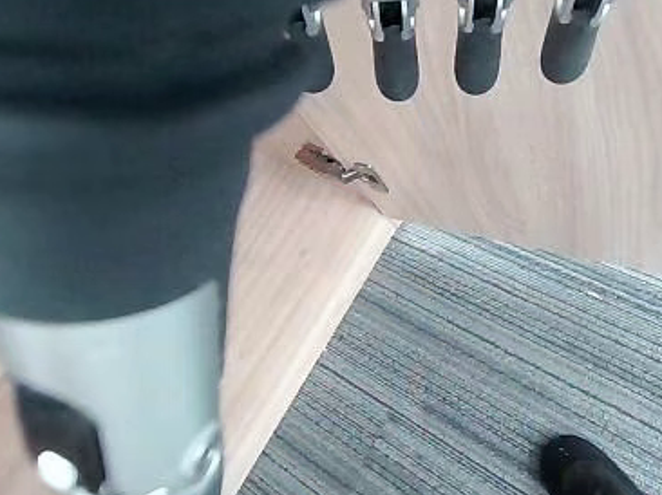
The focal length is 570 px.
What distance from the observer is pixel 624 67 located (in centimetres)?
26.6

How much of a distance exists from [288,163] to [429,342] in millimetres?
245

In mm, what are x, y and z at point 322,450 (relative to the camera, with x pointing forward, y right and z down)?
(596, -8, 211)

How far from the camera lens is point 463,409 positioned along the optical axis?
55.6 cm

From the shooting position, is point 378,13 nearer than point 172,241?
No

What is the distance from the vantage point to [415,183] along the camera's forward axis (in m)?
0.554

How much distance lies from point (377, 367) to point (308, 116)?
0.877ft

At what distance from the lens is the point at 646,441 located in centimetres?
50.1

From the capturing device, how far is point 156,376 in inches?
2.77

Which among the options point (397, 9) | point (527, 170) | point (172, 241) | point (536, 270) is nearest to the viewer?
point (172, 241)

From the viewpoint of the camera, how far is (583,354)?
544 mm

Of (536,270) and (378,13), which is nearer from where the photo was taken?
(378,13)

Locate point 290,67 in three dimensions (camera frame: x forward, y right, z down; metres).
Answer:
(0.062, -0.004, -0.020)

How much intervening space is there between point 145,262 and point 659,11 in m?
0.241

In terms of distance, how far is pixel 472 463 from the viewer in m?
0.542

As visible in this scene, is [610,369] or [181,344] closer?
[181,344]

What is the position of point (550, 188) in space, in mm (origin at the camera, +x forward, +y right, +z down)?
(458, 180, -48)

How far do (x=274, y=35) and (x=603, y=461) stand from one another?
0.547 m

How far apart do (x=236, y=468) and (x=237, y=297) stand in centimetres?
17.9

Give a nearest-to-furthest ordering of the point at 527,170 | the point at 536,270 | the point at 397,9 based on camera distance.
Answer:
1. the point at 397,9
2. the point at 527,170
3. the point at 536,270

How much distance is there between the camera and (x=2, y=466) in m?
0.594

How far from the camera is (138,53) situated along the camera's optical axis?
5.1cm

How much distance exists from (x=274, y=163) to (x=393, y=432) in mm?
309
